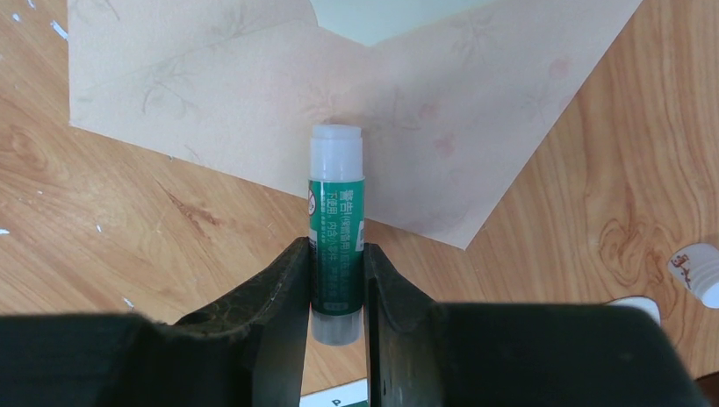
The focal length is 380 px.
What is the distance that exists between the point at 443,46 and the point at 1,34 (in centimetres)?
14.0

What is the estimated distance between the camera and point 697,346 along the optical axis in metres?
0.213

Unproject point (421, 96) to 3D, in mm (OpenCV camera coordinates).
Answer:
(21, -37, 129)

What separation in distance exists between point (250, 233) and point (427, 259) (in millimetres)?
80

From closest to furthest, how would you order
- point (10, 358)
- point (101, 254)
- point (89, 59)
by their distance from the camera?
1. point (10, 358)
2. point (89, 59)
3. point (101, 254)

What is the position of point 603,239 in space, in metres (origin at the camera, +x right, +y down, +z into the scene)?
(0.108, 0.016, 0.168)

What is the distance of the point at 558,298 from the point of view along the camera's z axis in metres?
0.189

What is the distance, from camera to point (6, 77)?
0.123 m

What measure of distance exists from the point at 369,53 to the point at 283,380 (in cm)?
9.9

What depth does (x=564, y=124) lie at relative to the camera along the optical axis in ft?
0.450

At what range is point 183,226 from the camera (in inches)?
6.26

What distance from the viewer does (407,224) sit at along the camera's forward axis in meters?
0.160

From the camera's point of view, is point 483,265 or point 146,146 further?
point 483,265

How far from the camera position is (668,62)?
0.126 metres

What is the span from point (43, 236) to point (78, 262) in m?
0.018

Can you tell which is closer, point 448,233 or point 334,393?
point 448,233

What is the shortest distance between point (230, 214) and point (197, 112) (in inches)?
1.76

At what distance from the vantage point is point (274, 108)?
0.131 meters

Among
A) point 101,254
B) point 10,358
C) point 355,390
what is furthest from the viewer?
point 355,390

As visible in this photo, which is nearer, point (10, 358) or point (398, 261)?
point (10, 358)

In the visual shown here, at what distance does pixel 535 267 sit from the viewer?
6.95 inches

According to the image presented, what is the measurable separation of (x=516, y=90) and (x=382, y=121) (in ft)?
0.154

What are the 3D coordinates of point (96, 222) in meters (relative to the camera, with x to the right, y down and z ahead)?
(-0.112, 0.008, 0.157)
